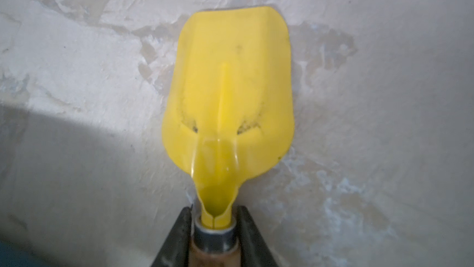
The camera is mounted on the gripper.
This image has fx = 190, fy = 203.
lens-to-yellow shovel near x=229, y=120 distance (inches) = 3.1
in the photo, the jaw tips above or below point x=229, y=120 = below
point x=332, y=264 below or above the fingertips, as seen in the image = below
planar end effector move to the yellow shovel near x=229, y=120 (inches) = right: 0.2, then up: 2.0
